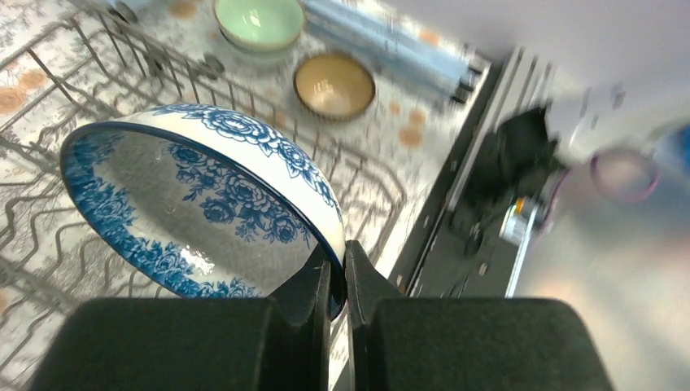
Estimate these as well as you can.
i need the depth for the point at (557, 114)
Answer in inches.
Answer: 15 inches from the camera.
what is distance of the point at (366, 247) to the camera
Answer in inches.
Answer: Around 18 inches.
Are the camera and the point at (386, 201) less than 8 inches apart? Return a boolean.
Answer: False
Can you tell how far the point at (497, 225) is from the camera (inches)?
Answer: The depth is 20 inches.
